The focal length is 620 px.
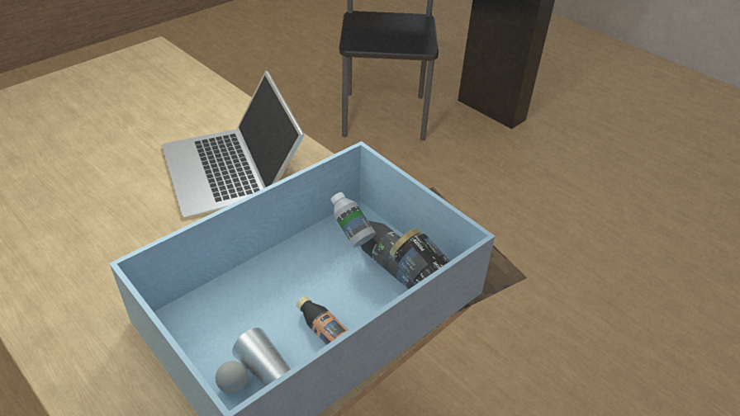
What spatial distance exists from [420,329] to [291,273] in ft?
1.029

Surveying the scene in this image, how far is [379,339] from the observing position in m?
1.101

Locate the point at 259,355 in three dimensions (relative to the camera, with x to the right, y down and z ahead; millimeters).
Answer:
(-197, 263, 1104)

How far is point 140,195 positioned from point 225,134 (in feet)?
0.968

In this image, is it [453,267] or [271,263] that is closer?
[453,267]

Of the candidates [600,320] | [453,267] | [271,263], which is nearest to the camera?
[453,267]

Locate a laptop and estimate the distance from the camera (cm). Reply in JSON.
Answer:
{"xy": [234, 155], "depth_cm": 162.3}

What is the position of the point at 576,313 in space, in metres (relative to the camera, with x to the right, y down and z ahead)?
(0.749, 0.381, 2.240)

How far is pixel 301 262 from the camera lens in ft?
4.461

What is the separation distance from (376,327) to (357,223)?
28.4cm

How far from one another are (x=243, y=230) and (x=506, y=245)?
1445mm

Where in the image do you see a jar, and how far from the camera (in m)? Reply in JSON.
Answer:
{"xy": [417, 255], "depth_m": 1.175}

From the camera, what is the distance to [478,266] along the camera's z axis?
122.7 centimetres

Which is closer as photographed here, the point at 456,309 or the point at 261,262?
the point at 456,309

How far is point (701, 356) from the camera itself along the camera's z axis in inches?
83.42

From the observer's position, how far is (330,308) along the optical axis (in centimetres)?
126.9

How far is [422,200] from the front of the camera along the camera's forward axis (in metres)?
1.321

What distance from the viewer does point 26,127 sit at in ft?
5.602

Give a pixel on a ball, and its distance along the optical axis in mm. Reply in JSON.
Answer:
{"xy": [231, 377], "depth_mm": 1083}

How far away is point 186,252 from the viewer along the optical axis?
4.000 ft

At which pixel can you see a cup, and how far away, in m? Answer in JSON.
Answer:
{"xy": [260, 356], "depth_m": 1.103}
